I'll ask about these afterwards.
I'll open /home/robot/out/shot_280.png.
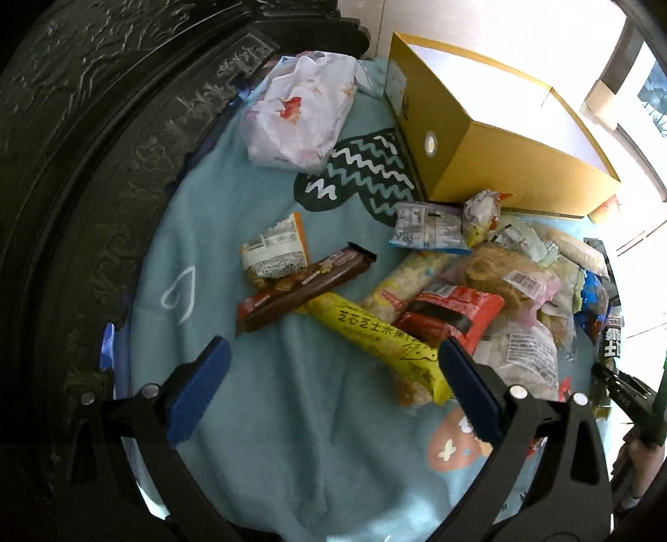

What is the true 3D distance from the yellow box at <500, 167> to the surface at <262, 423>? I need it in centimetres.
Approximately 31 cm.
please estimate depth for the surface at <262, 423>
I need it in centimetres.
18 cm or so.
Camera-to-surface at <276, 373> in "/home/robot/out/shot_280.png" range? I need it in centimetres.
19 cm or so.
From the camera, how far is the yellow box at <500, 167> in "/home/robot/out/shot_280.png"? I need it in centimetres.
19 cm.
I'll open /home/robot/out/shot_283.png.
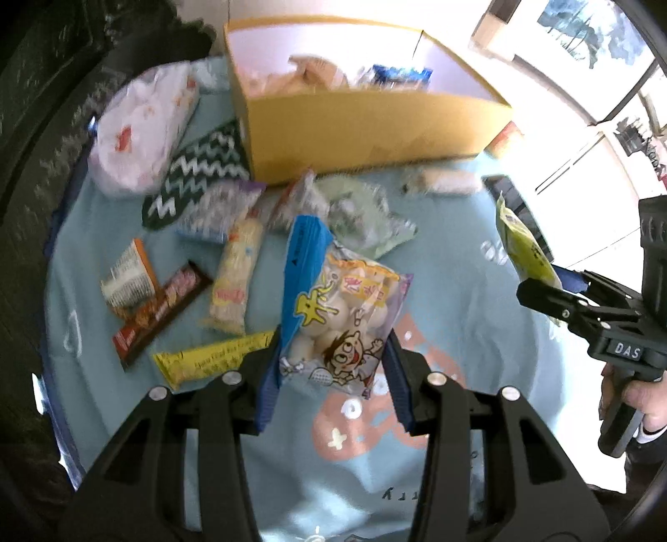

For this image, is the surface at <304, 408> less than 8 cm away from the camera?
No.
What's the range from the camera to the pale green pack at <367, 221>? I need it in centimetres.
Around 22 cm.
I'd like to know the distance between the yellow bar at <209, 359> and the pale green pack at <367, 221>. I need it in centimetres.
About 17 cm.
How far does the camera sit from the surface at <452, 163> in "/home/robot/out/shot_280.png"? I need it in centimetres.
The camera is 19 cm from the surface at <452, 163> in "/home/robot/out/shot_280.png".
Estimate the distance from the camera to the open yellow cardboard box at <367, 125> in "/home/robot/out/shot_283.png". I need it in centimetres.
Its depth is about 20 cm.
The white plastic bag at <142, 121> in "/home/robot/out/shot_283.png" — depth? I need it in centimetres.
Looks like 19 cm.
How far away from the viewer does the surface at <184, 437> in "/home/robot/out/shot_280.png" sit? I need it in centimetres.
That's 6 cm.
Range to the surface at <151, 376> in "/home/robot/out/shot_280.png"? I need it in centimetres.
17 cm.
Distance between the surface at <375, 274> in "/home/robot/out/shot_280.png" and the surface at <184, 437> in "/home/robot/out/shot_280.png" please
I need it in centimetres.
About 20 cm apart.
